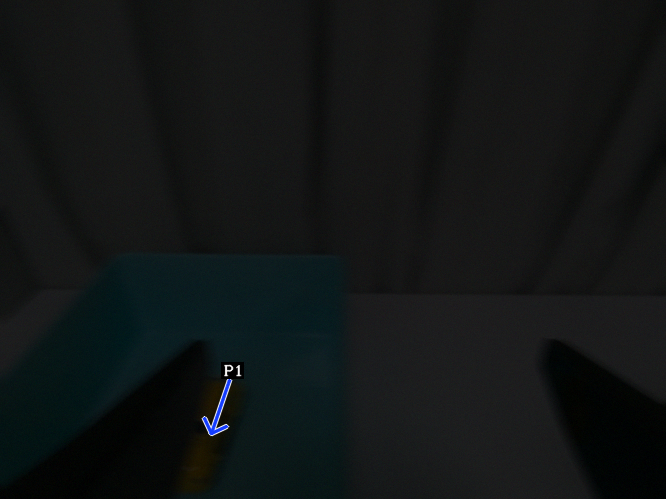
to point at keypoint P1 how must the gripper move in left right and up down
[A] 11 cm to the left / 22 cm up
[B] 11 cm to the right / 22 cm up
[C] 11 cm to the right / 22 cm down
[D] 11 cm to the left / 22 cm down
D
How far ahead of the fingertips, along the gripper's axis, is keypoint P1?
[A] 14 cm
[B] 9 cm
A
